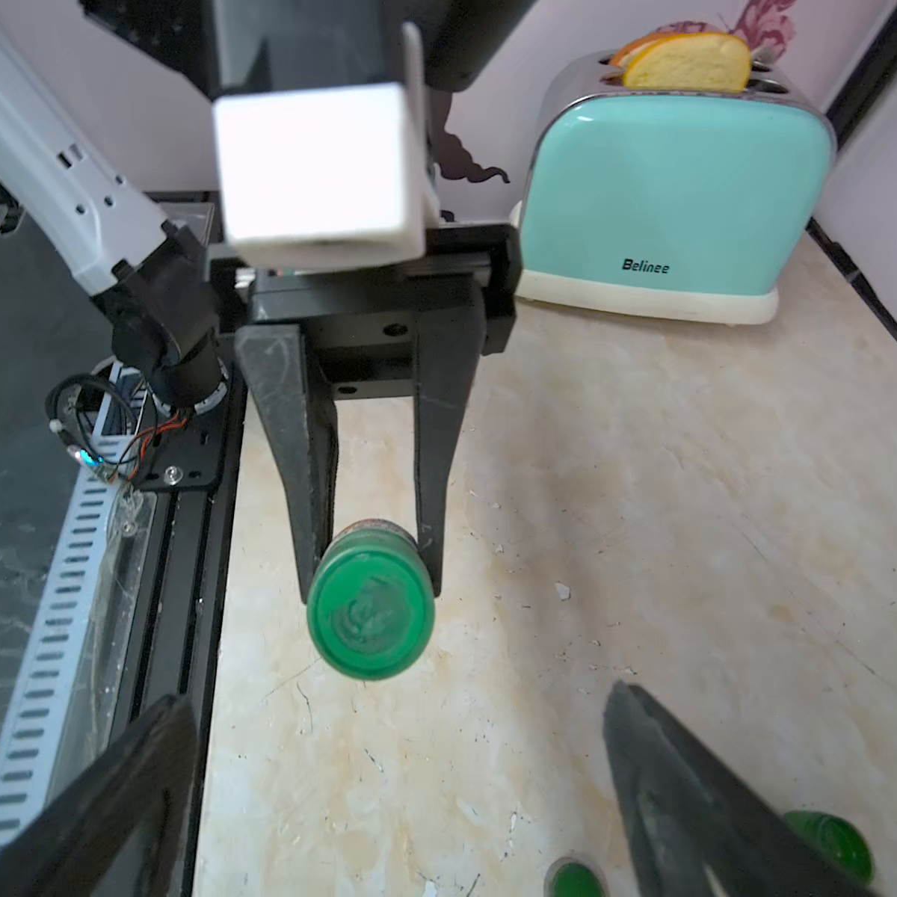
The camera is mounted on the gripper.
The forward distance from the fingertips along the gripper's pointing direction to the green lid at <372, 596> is 3.5 cm.
